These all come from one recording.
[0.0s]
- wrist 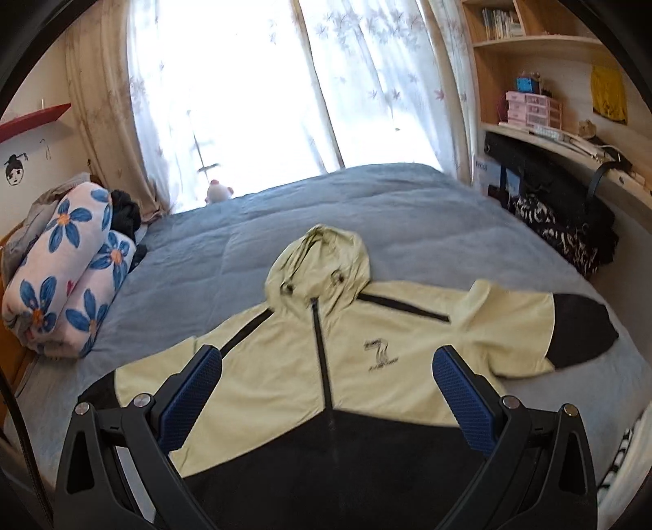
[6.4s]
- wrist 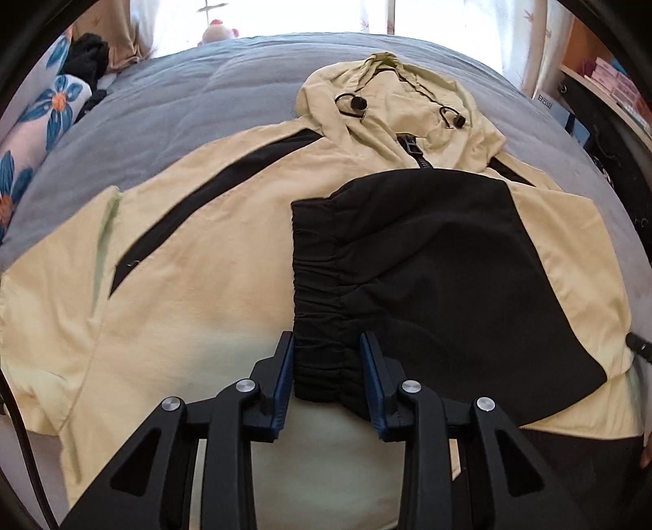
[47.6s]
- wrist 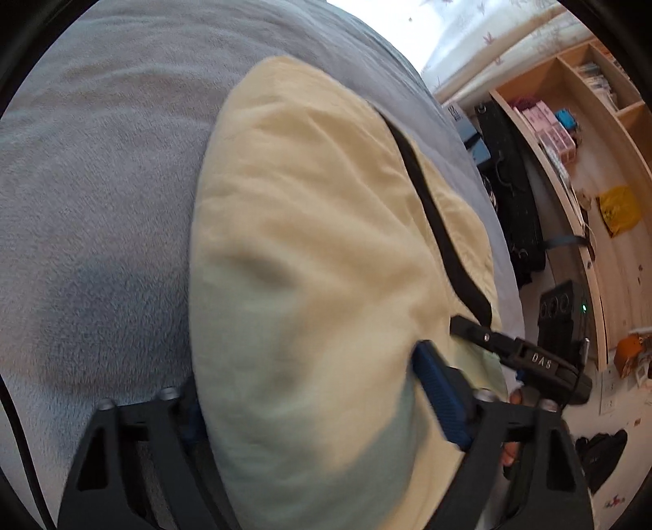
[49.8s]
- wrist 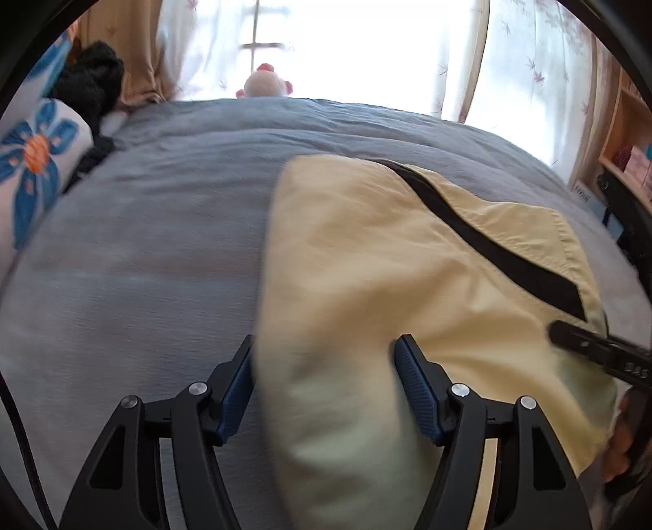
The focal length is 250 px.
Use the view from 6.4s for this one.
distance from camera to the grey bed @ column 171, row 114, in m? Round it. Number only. 0.26
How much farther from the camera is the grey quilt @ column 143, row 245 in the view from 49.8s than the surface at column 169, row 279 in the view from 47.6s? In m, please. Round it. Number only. 0.09
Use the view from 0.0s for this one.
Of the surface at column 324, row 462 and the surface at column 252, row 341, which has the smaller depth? surface at column 324, row 462
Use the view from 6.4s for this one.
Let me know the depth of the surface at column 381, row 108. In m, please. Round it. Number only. 0.23
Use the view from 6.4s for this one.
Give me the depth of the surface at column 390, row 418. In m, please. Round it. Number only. 0.07
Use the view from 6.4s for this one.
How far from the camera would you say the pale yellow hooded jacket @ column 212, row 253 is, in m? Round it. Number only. 0.14
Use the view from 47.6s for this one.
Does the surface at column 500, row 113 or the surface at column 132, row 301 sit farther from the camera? surface at column 500, row 113
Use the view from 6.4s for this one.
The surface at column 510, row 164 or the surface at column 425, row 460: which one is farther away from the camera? surface at column 510, row 164
